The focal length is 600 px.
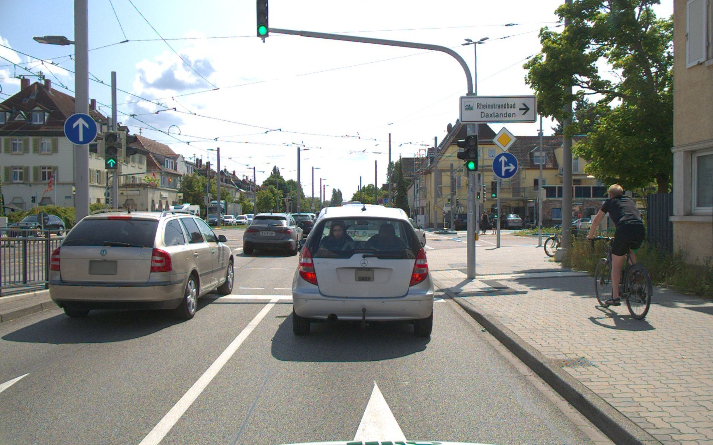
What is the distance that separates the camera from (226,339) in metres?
7.05

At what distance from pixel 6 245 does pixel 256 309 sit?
3820 mm

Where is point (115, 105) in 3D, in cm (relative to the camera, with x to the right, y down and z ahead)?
(-573, -250, 1390)

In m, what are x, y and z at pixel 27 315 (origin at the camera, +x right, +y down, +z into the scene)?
(-4.64, 1.28, 8.31)

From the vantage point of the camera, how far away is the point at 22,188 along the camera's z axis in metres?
65.7

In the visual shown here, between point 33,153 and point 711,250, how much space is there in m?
69.4

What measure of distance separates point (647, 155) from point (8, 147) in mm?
68221

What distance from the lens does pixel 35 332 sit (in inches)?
291

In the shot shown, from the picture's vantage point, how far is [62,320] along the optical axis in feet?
24.6

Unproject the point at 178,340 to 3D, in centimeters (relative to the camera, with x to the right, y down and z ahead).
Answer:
(-216, 136, 703)

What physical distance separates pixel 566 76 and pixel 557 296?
333 inches

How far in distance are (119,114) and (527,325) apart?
861 cm

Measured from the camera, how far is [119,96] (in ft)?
38.9

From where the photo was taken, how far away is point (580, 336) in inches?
267

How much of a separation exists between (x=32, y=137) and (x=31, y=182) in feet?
15.2

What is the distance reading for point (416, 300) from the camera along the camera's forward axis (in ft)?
22.3

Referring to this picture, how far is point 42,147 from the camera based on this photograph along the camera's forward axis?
6614 centimetres

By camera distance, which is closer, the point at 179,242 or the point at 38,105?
the point at 179,242

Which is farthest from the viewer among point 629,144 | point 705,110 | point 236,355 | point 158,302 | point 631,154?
point 629,144

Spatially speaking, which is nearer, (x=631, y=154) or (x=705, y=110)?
(x=705, y=110)

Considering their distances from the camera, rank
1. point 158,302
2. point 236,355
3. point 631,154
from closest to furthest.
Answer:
point 236,355 < point 158,302 < point 631,154

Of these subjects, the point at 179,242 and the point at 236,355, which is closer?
the point at 236,355

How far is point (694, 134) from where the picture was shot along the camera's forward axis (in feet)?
40.4
